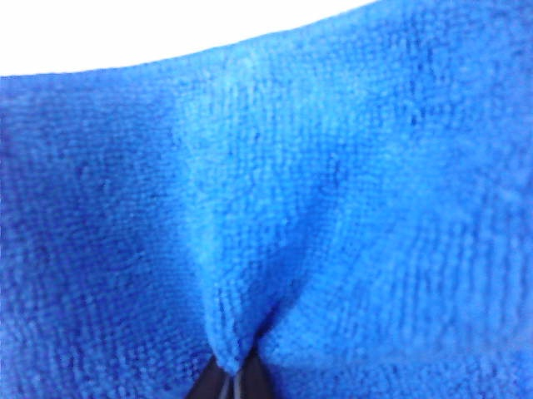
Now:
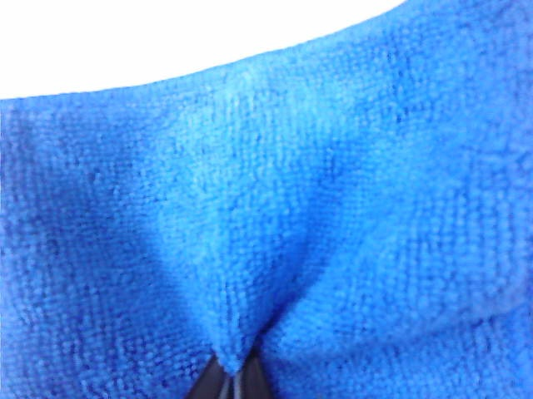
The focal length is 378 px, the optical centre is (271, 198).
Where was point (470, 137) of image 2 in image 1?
moved
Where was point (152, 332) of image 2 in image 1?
moved
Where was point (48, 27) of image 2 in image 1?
out of view
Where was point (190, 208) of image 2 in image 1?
moved
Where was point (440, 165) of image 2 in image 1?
moved
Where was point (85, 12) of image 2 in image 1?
out of view
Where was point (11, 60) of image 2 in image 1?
out of view
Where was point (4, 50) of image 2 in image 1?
out of view
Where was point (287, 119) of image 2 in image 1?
moved
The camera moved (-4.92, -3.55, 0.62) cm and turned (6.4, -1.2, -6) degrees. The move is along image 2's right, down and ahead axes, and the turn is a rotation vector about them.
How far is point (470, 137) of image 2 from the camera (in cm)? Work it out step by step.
Match in image 1: it moved, so can't triangulate
Depth ≈ 8.4 cm
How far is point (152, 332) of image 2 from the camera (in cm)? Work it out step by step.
Match in image 1: it moved, so can't triangulate
Depth ≈ 9.4 cm
